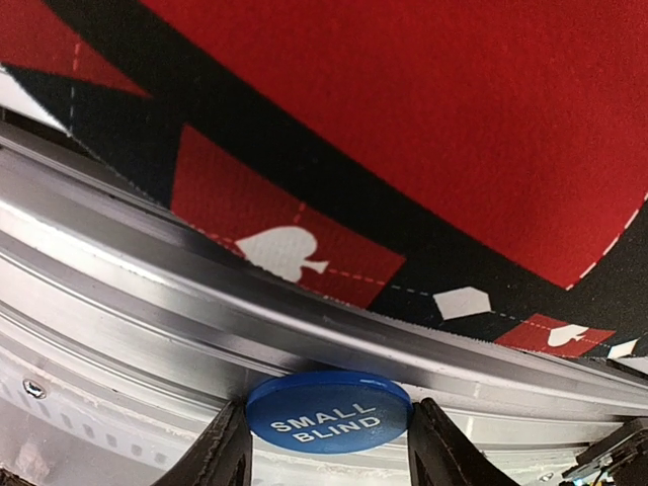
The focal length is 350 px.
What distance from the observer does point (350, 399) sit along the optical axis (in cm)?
8.1

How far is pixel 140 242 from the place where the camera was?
6.4 cm

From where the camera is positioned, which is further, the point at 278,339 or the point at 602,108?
the point at 278,339

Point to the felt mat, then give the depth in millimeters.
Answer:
(456, 122), 46 millimeters

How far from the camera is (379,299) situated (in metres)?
0.067

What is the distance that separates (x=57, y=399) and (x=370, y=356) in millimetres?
121

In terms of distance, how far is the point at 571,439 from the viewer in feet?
0.433

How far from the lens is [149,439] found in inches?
4.28

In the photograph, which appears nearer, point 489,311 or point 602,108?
point 602,108

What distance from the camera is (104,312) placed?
2.76 inches

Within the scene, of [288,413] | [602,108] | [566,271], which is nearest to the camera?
[602,108]

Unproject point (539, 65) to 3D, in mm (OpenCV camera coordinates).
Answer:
(32, -26, 40)

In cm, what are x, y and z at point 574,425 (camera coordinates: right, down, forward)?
(12.0, 8.9, 11.9)

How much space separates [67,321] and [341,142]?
0.083 meters

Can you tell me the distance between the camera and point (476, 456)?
0.196ft

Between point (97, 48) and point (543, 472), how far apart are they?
0.279 metres

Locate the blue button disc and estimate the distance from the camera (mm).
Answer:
(329,413), 85 mm

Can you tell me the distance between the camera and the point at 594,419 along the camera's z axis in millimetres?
121
